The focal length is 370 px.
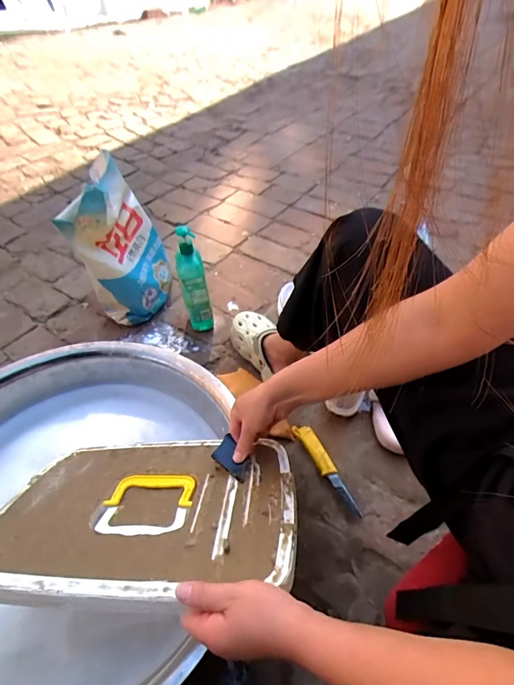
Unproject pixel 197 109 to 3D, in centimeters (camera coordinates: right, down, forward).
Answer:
(-38.2, -149.8, 240.4)

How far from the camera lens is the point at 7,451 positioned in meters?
0.709

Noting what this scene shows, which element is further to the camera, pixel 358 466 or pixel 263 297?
pixel 263 297

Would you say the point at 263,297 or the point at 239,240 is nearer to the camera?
the point at 263,297

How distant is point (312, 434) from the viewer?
79.9 centimetres

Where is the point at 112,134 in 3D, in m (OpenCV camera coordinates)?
(-0.810, -1.162, 2.089)

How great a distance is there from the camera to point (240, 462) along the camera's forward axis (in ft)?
1.772

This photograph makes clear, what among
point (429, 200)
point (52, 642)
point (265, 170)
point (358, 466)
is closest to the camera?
point (52, 642)

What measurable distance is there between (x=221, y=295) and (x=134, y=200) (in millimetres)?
347

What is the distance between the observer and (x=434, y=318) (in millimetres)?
373

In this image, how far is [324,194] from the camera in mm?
1511

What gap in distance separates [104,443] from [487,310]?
693mm

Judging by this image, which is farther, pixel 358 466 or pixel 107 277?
pixel 107 277

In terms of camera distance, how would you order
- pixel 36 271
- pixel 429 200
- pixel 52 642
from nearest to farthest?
pixel 52 642
pixel 36 271
pixel 429 200

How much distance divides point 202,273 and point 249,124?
1474 mm

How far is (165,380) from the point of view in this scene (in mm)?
789

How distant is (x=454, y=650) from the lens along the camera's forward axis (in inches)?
10.85

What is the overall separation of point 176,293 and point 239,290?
0.666 feet

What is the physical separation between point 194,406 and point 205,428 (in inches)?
2.06

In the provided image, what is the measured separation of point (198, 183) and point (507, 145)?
1402mm

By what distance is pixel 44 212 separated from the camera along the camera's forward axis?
1504mm

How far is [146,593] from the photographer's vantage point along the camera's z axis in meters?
0.367

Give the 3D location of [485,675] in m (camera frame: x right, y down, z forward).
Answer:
(0.155, 0.225, 0.252)
